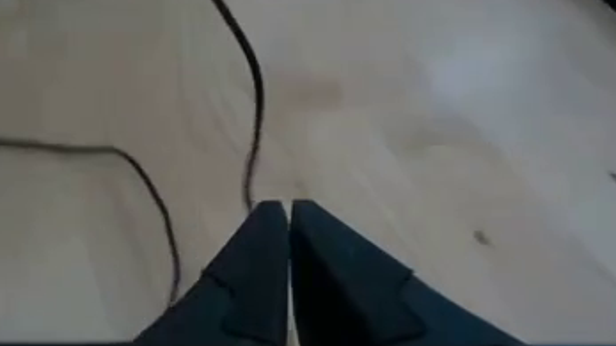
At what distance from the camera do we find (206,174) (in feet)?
0.768

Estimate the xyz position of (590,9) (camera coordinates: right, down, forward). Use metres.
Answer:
(0.155, -0.091, 0.334)

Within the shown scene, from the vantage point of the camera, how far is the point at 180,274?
0.678 ft

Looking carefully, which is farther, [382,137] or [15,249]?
[382,137]

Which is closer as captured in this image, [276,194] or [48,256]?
[48,256]

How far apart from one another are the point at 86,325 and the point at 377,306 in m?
0.152

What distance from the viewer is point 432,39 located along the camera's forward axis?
0.303 metres

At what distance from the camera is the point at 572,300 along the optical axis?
0.732 ft

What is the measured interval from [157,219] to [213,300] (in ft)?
0.522

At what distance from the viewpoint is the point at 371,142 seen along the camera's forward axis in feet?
0.838

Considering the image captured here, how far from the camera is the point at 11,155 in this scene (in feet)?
0.742

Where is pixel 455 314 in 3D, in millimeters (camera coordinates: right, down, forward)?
(16, 16, 68)

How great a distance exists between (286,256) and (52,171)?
17.6 cm

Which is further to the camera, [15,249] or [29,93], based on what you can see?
[29,93]

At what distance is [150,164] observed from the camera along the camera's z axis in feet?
0.766

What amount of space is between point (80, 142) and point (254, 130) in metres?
0.075

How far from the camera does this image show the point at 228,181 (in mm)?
233
